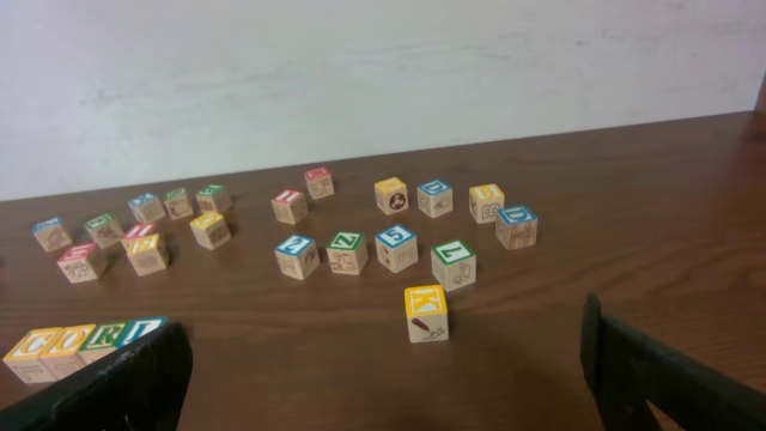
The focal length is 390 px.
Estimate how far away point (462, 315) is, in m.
0.318
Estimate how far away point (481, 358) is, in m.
0.281
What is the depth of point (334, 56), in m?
0.548
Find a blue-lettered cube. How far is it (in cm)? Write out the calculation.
Pixel: (515, 223)
Endpoints: (516, 206), (516, 248)
Apparent size = 248 - 206 = 42 px
Physical size ≈ 4.1 cm
Distance = focal length · physical size / apparent size = 390 · 4.1 / 42 = 38.1 cm
